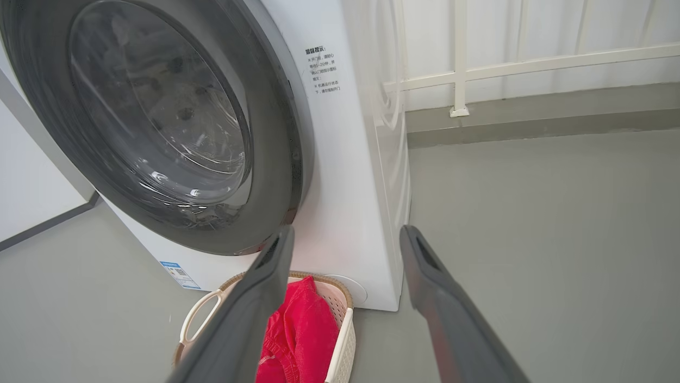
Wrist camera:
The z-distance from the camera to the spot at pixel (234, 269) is 62 cm.
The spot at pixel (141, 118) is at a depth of 48 cm.
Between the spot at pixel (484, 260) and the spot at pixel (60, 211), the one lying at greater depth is the spot at pixel (60, 211).
